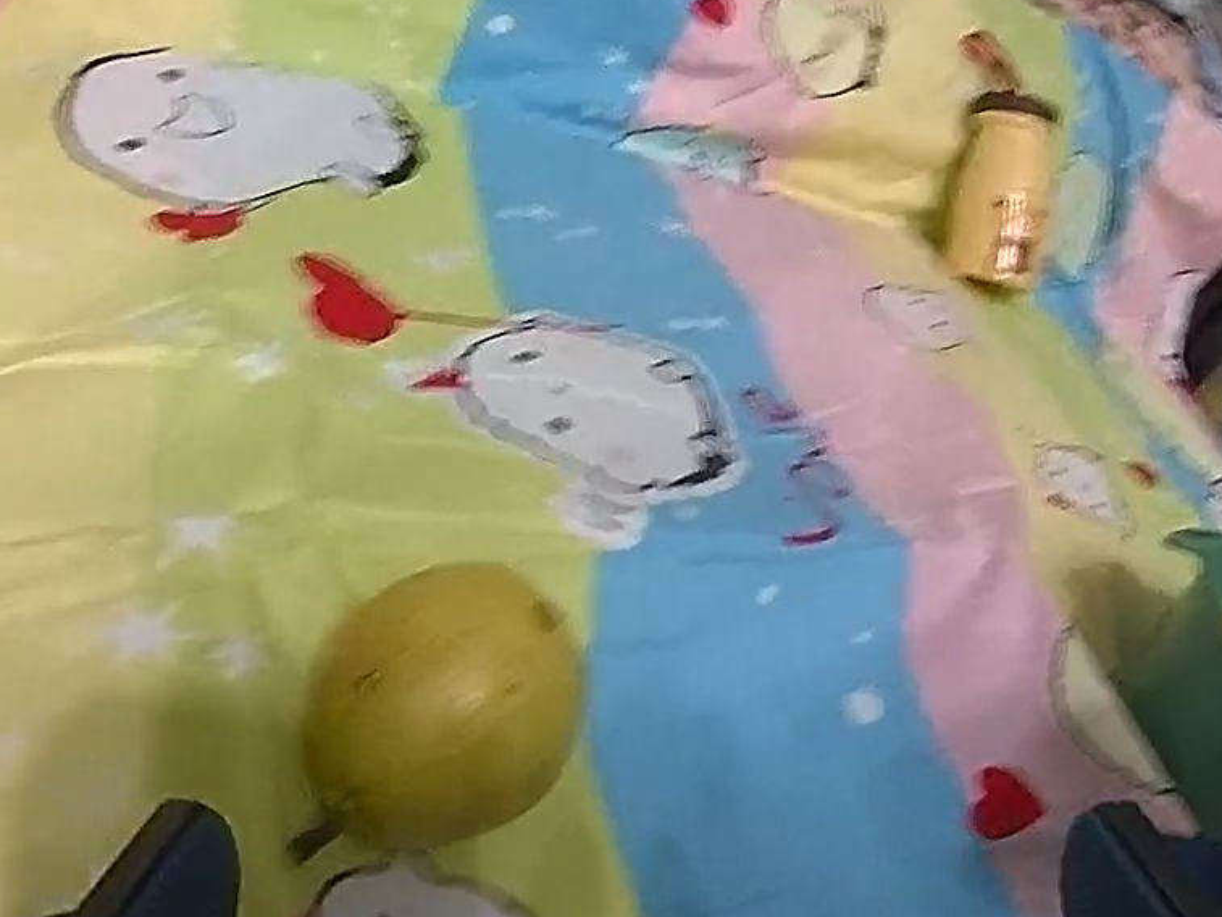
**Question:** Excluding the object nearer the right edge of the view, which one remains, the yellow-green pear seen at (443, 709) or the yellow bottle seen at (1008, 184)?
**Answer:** the yellow-green pear

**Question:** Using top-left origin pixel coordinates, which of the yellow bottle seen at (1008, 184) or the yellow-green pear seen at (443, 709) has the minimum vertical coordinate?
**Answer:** the yellow bottle

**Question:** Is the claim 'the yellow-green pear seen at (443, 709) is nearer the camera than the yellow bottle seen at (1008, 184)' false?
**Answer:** no

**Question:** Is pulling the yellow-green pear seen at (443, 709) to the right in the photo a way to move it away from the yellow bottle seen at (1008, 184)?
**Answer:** no

